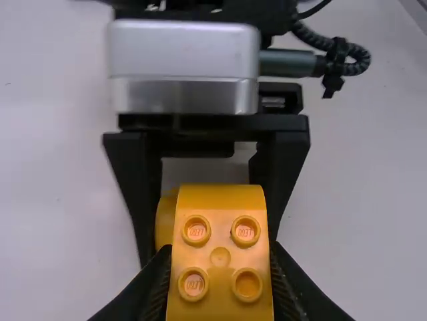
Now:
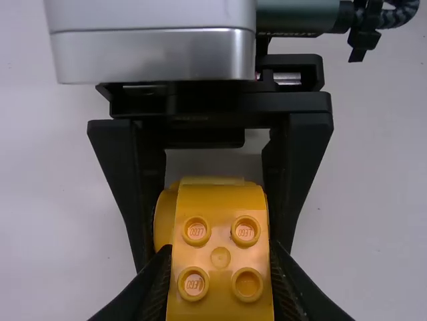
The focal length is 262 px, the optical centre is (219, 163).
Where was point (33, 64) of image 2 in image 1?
[29, 83]
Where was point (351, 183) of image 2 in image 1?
[318, 193]
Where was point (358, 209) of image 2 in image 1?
[323, 217]
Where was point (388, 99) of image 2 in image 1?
[354, 117]
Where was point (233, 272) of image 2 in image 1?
moved
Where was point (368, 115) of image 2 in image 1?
[335, 132]
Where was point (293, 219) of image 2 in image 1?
moved
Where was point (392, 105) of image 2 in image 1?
[357, 123]
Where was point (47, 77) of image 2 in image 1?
[42, 96]
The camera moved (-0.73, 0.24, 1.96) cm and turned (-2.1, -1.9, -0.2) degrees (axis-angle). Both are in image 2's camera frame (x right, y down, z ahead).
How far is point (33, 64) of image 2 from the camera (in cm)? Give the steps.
Same point in image 1: (29, 83)
Lens distortion: small
Corrected for the turn = (29, 83) rotated by (2.1, 1.9, 0.2) degrees = (40, 74)
Parallax in y = 74 − 64 = 10 px
Pixels from centre = 74 − 163 = -89 px
Depth = (focal length × move down − pixels from centre × move ahead) / parallax = (262 × 0.24 − (-89) × 1.96) / 10 = (62.88 − (-174.44)) / 10 = 237.32 / 10 = 23.7 cm
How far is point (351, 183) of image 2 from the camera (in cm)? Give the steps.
Same point in image 1: (318, 193)
Lens distortion: small
Corrected for the turn = (318, 193) rotated by (2.1, 1.9, 0.2) degrees = (328, 184)
Parallax in x = 328 − 351 = -23 px
Pixels from centre = 328 − 219 = 109 px
Depth = (focal length × move right − pixels from centre × move ahead) / parallax = (262 × (-0.73) − 109 × 1.96) / (-23) = (-191.26 − 213.64) / (-23) = -404.9 / (-23) = 17.6 cm
